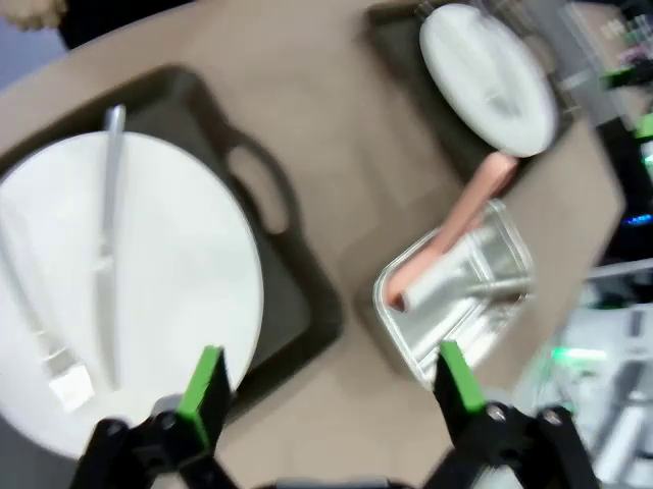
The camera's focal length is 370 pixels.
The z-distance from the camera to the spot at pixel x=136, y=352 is 25.1cm.
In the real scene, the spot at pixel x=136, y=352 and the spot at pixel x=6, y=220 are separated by 15.4cm, point to point.
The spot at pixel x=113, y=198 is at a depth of 25.7cm.
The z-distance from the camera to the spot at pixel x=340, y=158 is 36.3cm.
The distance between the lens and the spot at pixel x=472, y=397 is 9.9cm.
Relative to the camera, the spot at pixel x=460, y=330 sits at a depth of 37.2cm.
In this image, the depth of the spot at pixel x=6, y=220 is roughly 21.7cm.
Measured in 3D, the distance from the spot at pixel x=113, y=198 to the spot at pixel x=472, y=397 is 27.6cm.
